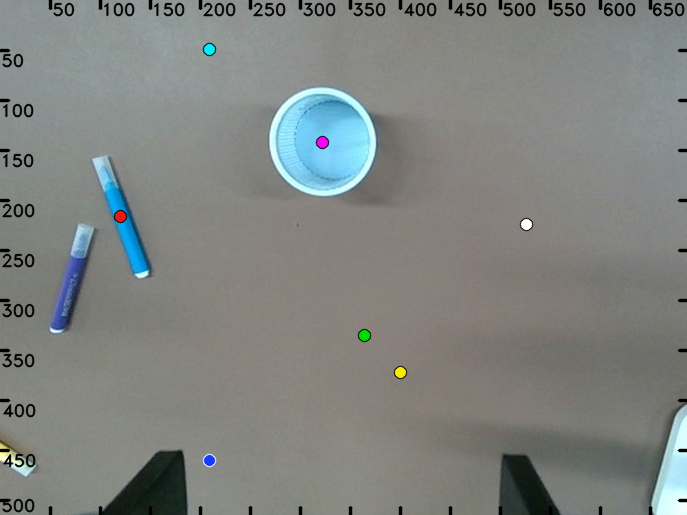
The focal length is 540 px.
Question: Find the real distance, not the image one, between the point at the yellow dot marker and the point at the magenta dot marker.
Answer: 26.8 cm

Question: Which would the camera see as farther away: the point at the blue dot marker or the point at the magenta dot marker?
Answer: the point at the blue dot marker

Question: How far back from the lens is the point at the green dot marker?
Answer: 60.0 cm

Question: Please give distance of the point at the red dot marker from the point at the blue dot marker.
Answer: 30.9 cm

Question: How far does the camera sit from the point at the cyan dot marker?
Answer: 54.6 cm

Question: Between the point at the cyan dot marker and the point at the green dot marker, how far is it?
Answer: 33.7 cm

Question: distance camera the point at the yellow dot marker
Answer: 60.6 cm

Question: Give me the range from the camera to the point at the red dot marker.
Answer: 58.7 cm

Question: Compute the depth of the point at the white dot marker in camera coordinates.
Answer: 55.3 cm

